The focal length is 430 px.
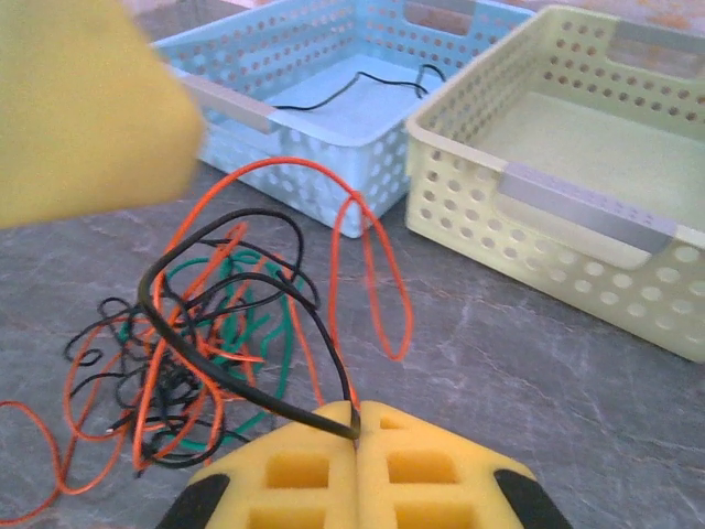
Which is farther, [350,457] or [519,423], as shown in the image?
[519,423]

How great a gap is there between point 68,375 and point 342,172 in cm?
18.5

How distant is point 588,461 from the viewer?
0.202 m

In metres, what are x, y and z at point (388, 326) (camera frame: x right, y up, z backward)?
(0.018, -0.038, -0.252)

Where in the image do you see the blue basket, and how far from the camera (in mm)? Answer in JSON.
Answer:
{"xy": [297, 150], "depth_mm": 264}

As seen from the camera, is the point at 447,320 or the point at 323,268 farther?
the point at 323,268

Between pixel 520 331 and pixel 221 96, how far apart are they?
0.754 ft

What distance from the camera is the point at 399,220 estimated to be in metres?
0.316

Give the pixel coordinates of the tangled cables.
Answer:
(199, 352)

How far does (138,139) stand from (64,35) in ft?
0.053

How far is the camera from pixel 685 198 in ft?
1.097

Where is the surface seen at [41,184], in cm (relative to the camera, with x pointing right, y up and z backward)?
(-3.5, 0.8, -4.7)

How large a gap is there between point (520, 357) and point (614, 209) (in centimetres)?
9.3

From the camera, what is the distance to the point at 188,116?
0.066 metres

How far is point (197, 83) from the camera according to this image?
0.910 feet

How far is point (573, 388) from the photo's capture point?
0.227 meters

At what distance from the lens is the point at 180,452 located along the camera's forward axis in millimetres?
199

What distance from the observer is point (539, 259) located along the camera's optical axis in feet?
0.820

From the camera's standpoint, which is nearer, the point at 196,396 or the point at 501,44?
the point at 196,396
